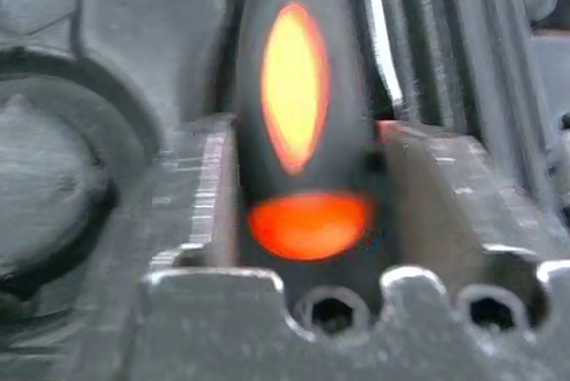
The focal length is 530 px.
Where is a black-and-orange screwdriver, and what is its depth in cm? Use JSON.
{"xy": [302, 102], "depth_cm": 10.3}
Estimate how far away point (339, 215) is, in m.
0.097
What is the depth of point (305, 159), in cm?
9.8
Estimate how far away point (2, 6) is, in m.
0.115
